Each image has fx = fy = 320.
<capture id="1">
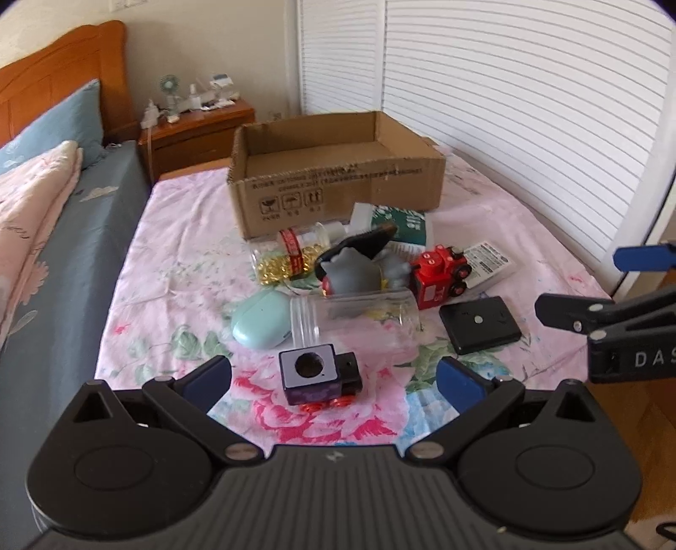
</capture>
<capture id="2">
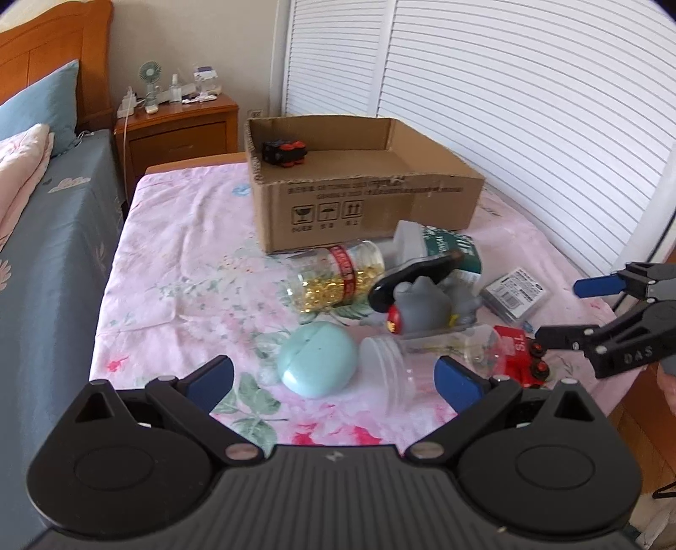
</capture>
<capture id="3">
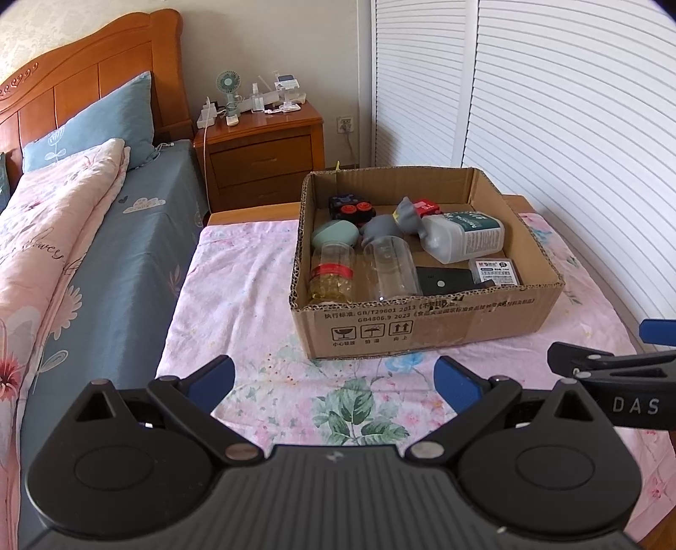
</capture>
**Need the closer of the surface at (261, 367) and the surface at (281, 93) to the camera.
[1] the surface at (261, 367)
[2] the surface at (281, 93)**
1

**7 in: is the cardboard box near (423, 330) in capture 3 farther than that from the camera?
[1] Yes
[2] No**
1

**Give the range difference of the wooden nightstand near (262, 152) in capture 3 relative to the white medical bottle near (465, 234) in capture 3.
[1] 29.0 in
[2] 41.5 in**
1

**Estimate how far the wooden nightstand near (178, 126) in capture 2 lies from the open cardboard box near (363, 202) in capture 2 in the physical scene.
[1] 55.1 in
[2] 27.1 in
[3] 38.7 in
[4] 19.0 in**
3

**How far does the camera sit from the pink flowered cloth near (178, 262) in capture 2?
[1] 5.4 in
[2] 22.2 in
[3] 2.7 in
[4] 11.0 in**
4

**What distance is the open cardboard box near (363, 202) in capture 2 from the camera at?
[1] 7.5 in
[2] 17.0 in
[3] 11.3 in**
3

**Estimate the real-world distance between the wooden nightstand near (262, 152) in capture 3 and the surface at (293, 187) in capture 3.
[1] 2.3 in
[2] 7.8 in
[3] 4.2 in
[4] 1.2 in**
2

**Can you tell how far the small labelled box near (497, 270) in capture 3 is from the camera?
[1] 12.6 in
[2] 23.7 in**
1

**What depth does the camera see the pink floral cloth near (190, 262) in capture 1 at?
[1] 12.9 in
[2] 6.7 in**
1

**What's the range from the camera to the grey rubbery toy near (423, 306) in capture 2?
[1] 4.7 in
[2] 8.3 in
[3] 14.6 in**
2

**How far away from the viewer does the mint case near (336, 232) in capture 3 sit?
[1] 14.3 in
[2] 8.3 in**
1

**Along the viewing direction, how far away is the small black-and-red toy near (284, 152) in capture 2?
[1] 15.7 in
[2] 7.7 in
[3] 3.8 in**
1

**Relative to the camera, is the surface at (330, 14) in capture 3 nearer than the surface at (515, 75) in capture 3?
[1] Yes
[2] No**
2

